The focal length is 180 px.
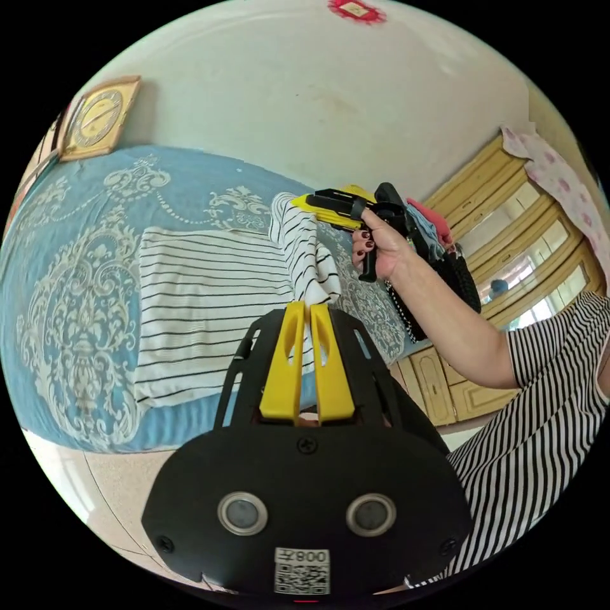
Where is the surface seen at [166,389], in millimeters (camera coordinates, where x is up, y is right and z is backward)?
(-155, -275, -263)

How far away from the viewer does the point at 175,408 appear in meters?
0.255

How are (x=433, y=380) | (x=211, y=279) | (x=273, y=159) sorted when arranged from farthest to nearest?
(x=433, y=380), (x=273, y=159), (x=211, y=279)

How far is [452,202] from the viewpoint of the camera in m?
1.345

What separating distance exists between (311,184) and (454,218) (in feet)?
5.101

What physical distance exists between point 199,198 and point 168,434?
0.768 m

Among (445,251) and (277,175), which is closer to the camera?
(277,175)

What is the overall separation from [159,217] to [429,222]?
5.879ft

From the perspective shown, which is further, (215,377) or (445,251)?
(445,251)

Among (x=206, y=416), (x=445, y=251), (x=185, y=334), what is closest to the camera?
(x=206, y=416)

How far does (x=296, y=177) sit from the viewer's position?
1.119m

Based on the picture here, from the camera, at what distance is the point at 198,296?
39.4cm

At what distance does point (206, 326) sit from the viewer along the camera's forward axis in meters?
0.376

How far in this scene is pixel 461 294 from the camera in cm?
107.2

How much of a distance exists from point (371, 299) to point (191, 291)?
0.779 metres

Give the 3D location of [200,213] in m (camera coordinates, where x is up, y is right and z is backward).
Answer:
(0.352, -0.387, -0.521)

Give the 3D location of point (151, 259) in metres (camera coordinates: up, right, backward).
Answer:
(0.133, -0.406, -0.346)

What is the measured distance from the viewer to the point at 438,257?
1258 millimetres

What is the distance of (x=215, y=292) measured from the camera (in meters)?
0.426

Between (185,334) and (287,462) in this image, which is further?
(185,334)

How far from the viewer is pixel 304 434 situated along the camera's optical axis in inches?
1.98

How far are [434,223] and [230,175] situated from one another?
1.565m

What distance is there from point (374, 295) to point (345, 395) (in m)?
0.922
